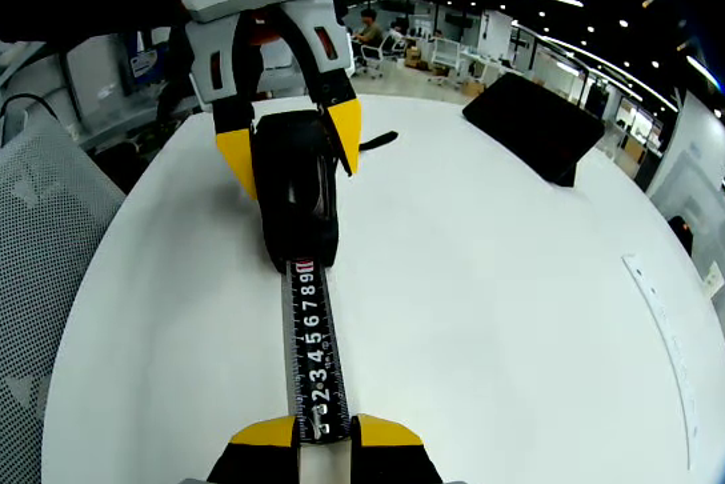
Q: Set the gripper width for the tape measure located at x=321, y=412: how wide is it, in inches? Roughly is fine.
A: 1
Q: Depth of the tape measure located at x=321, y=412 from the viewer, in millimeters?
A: 115
